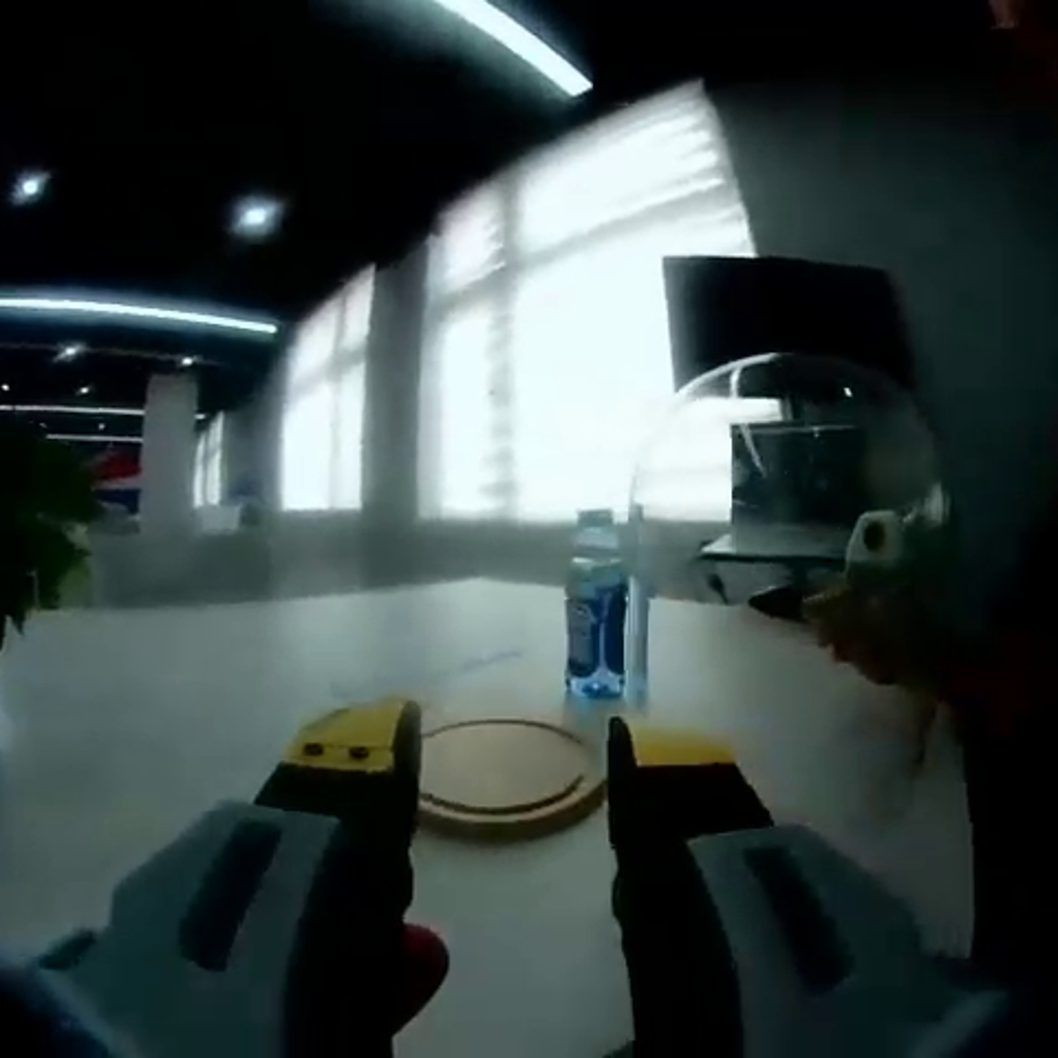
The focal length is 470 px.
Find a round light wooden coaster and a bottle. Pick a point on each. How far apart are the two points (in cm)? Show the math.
Round light wooden coaster: at (501, 781), depth ≈ 29.8 cm
Bottle: at (598, 585), depth ≈ 49.0 cm
Offset across the image ≈ 14.9 cm
Depth offset = 49.0 − 29.8 = 19.2 cm
Distance = √(offset across the image² + depth offset²) = √(14.9² + 19.2²) = 24.3 cm
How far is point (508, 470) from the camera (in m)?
2.066
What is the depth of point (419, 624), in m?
0.860
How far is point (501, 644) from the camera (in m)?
0.726
